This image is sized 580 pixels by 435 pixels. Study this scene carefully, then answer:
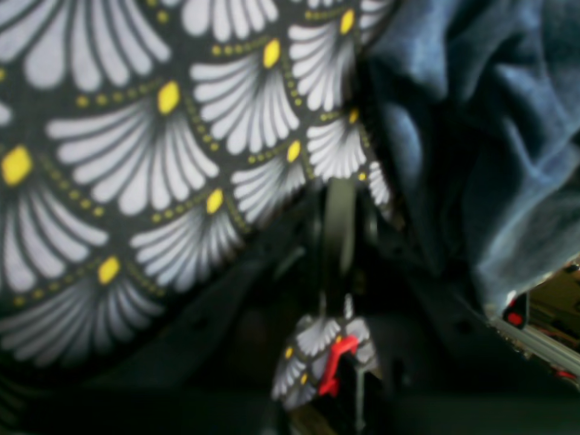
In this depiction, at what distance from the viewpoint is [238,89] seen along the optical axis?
3.17 inches

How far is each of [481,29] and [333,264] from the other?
89mm

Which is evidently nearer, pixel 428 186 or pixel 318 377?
pixel 428 186

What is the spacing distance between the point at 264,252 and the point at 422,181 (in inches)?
3.00

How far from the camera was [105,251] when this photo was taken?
7.6cm

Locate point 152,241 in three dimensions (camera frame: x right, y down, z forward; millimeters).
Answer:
(-32, 6, 82)

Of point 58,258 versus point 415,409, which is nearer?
point 415,409

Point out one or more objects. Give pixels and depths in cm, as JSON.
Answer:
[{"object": "T-shirt", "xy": [512, 151], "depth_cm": 10.6}]

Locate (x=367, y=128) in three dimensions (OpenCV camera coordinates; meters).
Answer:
(0.028, -0.032, 0.116)

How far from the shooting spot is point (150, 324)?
0.090 m

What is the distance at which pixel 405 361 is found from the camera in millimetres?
73

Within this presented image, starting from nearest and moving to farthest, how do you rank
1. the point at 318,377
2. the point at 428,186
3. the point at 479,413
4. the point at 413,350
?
the point at 479,413 → the point at 413,350 → the point at 428,186 → the point at 318,377

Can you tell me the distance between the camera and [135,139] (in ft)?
0.233

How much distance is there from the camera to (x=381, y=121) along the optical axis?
0.385 feet

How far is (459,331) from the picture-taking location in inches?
2.30

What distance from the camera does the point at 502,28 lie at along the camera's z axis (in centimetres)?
9.7

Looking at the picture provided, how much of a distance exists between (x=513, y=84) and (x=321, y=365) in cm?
15.1
